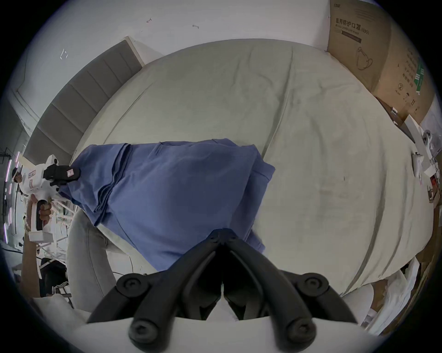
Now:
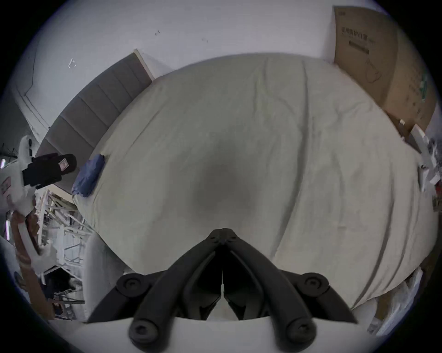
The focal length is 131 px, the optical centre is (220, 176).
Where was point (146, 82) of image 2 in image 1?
[136, 68]
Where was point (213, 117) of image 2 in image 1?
[194, 91]
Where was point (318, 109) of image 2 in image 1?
[299, 83]
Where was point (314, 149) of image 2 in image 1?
[292, 114]
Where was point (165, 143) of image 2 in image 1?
[147, 117]
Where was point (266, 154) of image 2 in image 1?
[240, 117]
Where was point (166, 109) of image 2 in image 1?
[151, 89]
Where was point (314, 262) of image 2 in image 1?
[294, 227]
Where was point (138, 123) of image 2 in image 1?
[125, 104]
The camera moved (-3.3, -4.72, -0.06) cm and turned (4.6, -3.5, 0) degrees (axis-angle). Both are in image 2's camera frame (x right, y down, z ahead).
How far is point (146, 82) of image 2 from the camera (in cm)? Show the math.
Match in image 1: (136, 68)
Lens distortion: too large to triangulate
Estimated depth ≈ 81.7 cm
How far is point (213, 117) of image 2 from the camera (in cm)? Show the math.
Match in image 1: (194, 91)
Lens distortion: too large to triangulate
Estimated depth ≈ 30.7 cm
